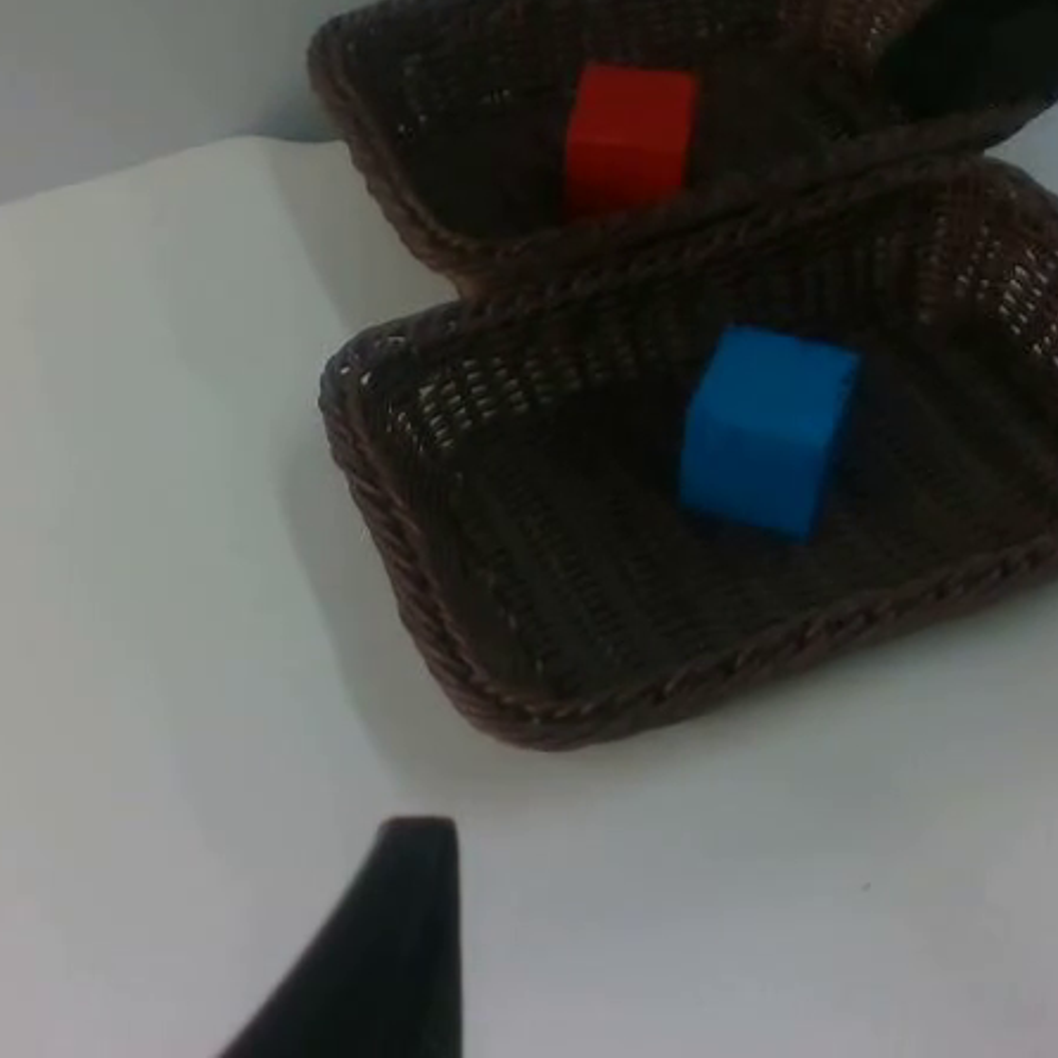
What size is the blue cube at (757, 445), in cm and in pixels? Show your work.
Real size ≈ 6.8 cm
Opposite edges: (737, 520), (788, 337)
Size in the image = √((788 - 737)² + (520 - 337)²) = 190 px
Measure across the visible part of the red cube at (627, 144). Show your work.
Real size ≈ 4.9 cm
Opposite edges: (567, 139), (688, 150)
Size in the image = √((688 - 567)² + (150 - 139)²) = 121 px
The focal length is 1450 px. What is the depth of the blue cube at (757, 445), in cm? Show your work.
Depth = focal length × real size / size in the image = 1450 × 6.8 / 190 = 51.9 cm
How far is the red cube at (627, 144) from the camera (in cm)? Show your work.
Depth = focal length × real size / size in the image = 1450 × 4.9 / 121 = 58.7 cm
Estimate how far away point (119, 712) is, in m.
0.51
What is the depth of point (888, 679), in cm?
50.5
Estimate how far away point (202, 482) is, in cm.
57.9
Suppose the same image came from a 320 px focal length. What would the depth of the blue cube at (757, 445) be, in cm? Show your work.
Depth = focal length × real size / size in the image = 320 × 6.8 / 190 = 11.5 cm
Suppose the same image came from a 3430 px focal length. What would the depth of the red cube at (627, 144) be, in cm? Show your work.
Depth = focal length × real size / size in the image = 3430 × 4.9 / 121 = 138.9 cm
